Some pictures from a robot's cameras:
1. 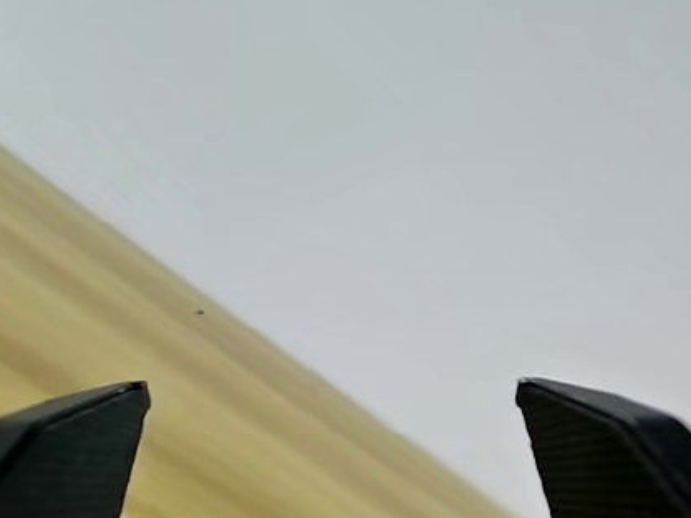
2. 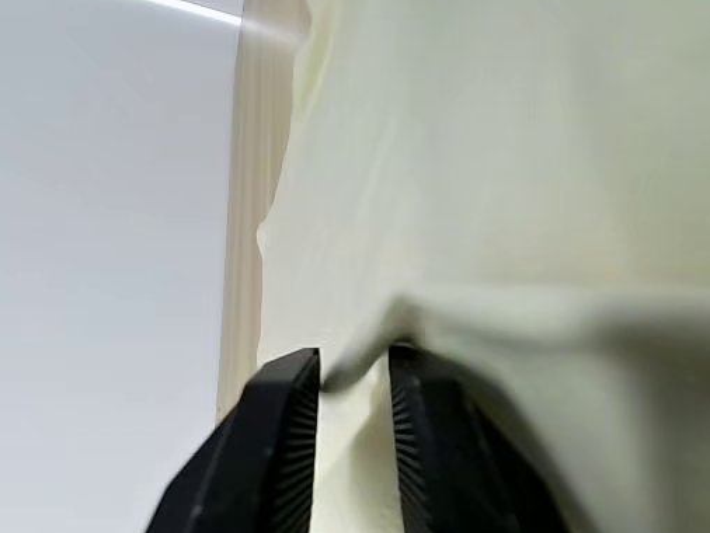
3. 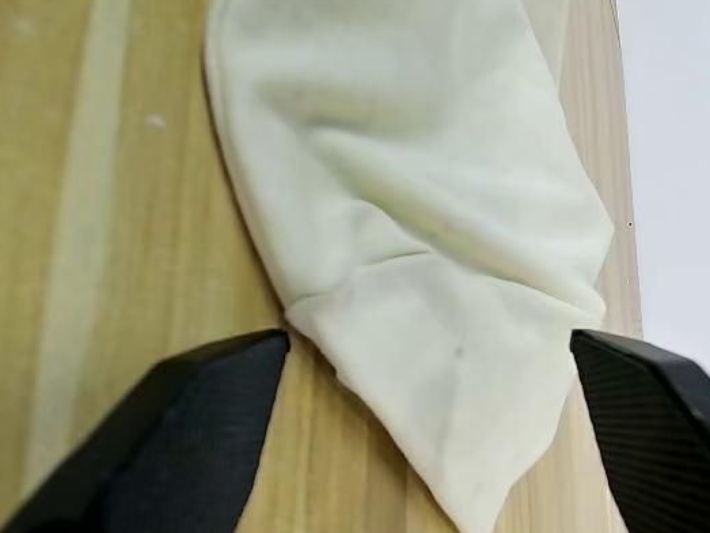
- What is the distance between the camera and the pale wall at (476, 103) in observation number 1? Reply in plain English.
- Its depth is about 19.0 in.
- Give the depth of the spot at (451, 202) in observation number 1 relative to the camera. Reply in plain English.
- The spot at (451, 202) in observation number 1 sits about 19.6 in away.
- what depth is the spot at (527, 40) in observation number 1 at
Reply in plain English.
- Roughly 18.7 in.
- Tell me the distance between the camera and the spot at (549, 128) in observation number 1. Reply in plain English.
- Depth: 19.3 in.
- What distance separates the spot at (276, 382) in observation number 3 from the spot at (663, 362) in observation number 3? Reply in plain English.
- Estimated: 2.9 in.
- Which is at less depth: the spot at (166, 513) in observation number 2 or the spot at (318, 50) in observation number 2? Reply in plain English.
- The spot at (166, 513) in observation number 2 is closer to the camera.
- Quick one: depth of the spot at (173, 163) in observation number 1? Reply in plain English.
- Looks like 18.5 in.
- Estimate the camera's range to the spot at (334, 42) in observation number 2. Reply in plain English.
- That's 9.7 in.
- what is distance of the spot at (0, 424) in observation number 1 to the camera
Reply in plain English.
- Approximately 2.5 in.
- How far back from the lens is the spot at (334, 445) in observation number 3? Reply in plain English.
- Close to 4.8 in.
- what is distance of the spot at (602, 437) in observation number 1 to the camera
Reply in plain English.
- Somewhere near 2.7 in.
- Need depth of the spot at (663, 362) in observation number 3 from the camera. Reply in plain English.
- It's roughly 2.5 in from the lens.
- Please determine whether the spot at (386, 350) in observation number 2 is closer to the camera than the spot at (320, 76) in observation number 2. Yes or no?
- Yes.
